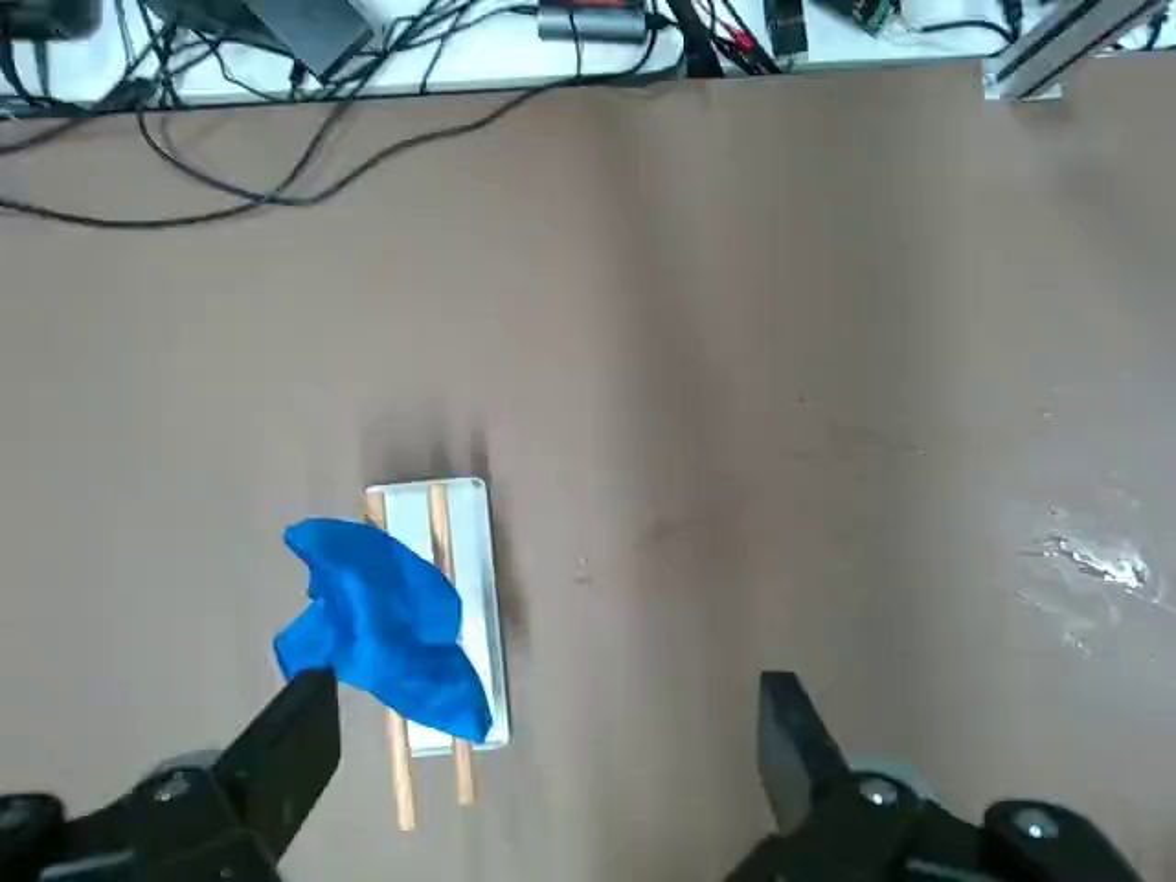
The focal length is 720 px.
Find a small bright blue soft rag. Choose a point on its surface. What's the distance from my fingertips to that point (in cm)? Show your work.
Where the fingertips would meet: at (553, 682), depth ~ 15.6 cm
Small bright blue soft rag: at (381, 623), depth ~ 45.7 cm
Forward = object depth - fingertip depth = 45.7 - 15.6 = 30.1 cm
Right of the fingertips ~ -12.6 cm
Down from the fingertips ~ 6.0 cm
Total distance = sqrt(forward**2 + right**2 + down**2) = sqrt(30.1**2 + (-12.6)**2 + 6.0**2) = 33.2 cm
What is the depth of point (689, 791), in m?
0.65
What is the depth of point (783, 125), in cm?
65.0
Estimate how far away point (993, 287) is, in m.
0.66
